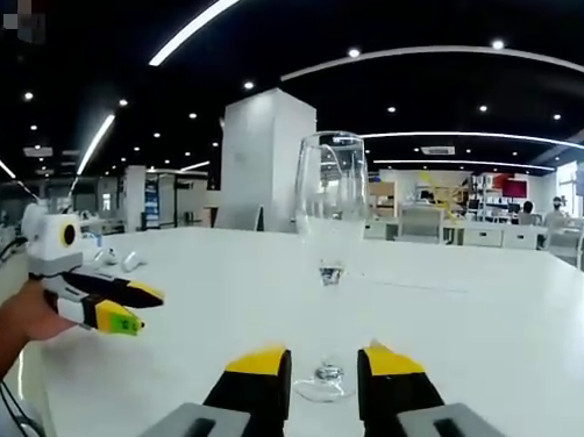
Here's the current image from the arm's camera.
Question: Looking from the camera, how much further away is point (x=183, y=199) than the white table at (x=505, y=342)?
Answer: 16.1 feet

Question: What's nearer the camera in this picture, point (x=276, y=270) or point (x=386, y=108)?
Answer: Point (x=276, y=270)

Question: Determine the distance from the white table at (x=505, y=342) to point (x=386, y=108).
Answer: 14.0 feet

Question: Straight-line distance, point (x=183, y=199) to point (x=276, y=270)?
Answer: 16.7 feet

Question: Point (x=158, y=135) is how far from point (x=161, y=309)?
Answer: 17.9 feet

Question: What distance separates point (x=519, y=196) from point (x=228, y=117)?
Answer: 16.9 feet

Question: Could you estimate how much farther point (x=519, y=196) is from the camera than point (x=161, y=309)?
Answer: 8.9 feet

